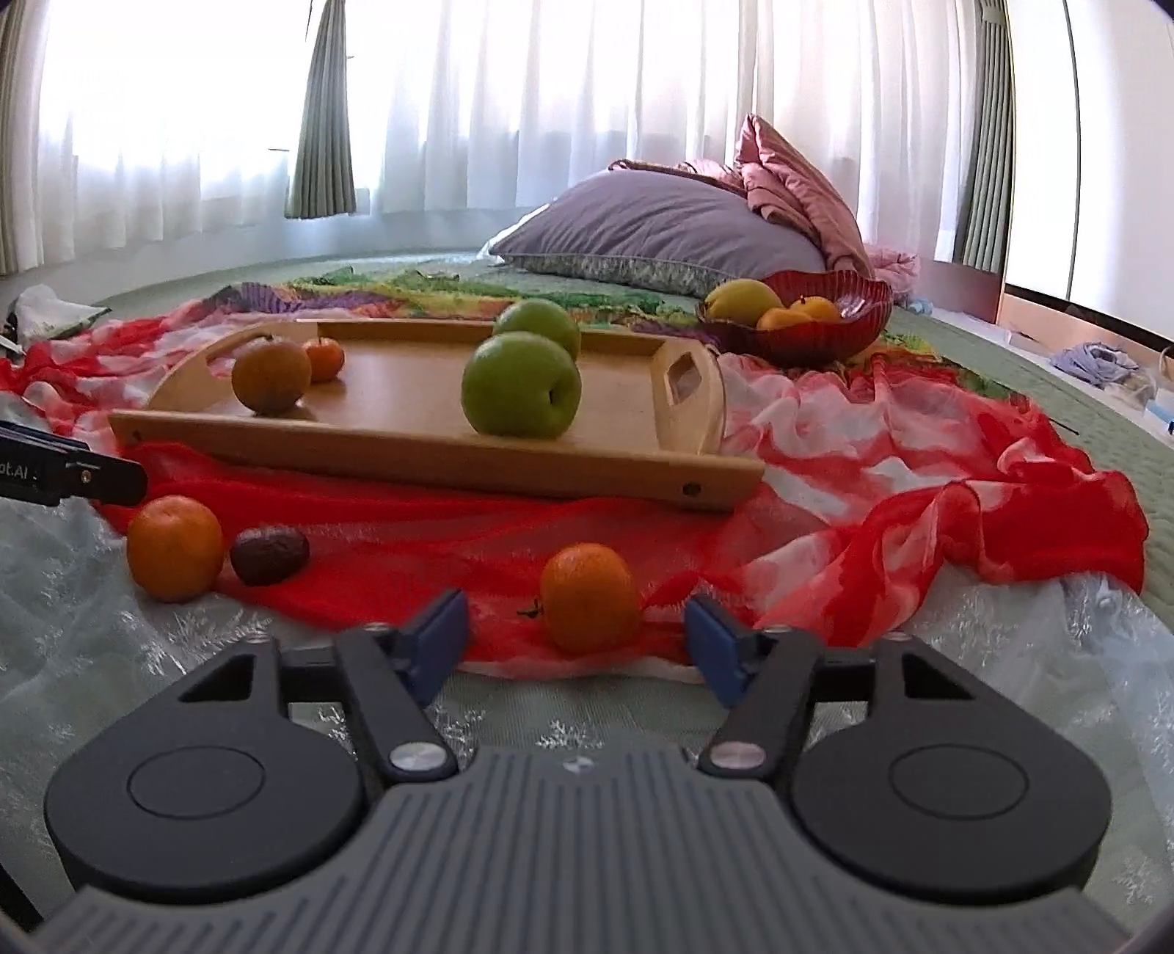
Across, is the small orange at <590, 598> bigger than 1 cm? True or false?
Answer: true
How far from the red scarf at <916, 470> is the small orange at <590, 598>?
Answer: They're about 23.9 cm apart.
Tell me the distance from the viewpoint to the wooden tray at <410, 449>.
Answer: I'd estimate 23.4 cm.
Give me the depth of the small tangerine at <323, 359>.
Answer: 34.0 cm.
